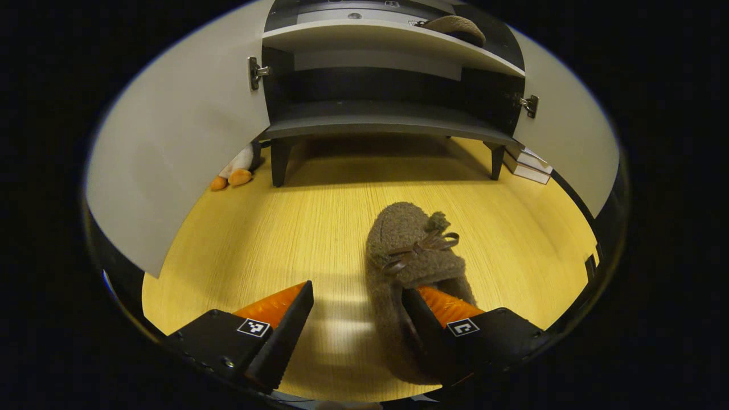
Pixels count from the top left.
Roughly how much farther back than the spot at pixel (x=438, y=315) is the spot at pixel (x=429, y=292)?
A) 3.4 centimetres
B) 5.7 centimetres
C) 1.2 centimetres
D) 2.0 centimetres
Answer:
A
In terms of depth, which comes first from the camera: the spot at pixel (x=279, y=176) or the spot at pixel (x=317, y=210)?
A) the spot at pixel (x=279, y=176)
B) the spot at pixel (x=317, y=210)
Answer:
B
Can you tell how far the shoe cabinet located at (x=387, y=114) is from the camera?
A) 17.7 centimetres
B) 30.8 centimetres
Answer:
B
